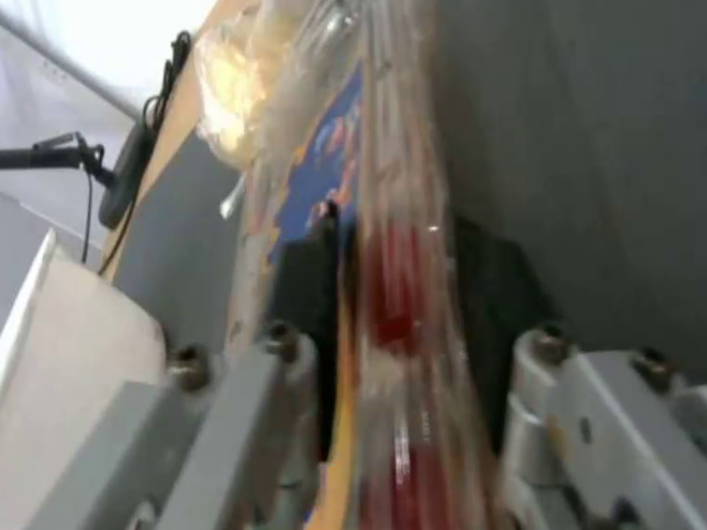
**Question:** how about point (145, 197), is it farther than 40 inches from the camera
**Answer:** Nope

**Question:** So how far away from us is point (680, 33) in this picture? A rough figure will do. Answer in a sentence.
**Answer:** Point (680, 33) appears at a camera distance of 13 centimeters.

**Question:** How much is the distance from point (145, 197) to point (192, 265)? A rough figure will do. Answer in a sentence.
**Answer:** Taking depth into account, point (145, 197) and point (192, 265) are 29 centimeters apart.

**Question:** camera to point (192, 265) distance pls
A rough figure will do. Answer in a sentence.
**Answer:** The range from the camera to point (192, 265) is 36 centimeters.

